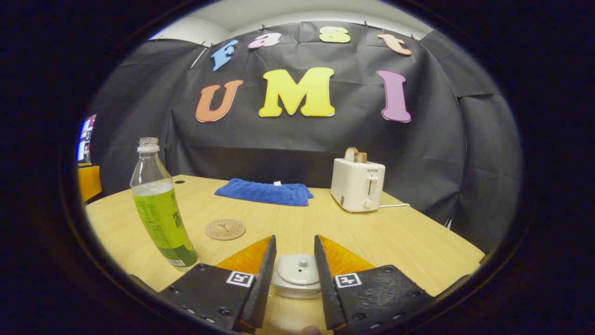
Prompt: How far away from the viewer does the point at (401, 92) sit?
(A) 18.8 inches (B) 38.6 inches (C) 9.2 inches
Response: A

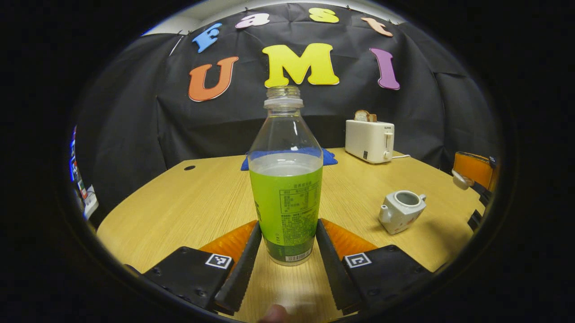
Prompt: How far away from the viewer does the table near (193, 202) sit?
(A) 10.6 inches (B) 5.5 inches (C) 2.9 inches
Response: A

